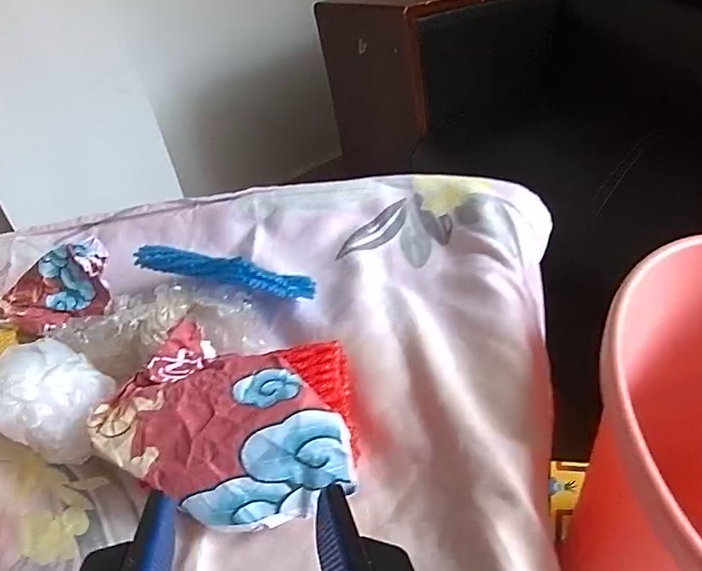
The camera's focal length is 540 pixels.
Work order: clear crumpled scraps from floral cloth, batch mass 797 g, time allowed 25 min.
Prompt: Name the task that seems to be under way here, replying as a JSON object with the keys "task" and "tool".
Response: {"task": "picking up crumpled litter, probably to put it in a bin", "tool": "two-jawed gripper"}

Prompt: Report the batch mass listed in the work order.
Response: The listed batch mass is 797 g.

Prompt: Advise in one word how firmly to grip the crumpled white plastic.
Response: Gently

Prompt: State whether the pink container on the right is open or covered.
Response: Open at the top

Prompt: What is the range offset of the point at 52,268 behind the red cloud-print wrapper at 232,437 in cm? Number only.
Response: 10.8

